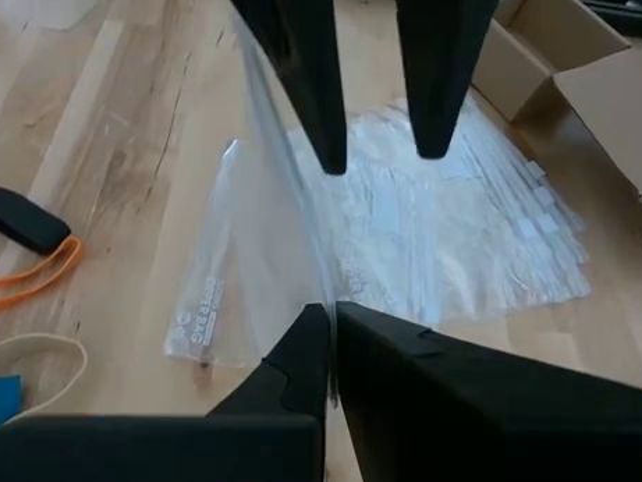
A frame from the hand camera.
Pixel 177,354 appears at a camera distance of 0.241 meters.
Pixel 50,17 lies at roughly 0.359 meters from the camera.
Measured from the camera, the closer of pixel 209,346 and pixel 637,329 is pixel 209,346.
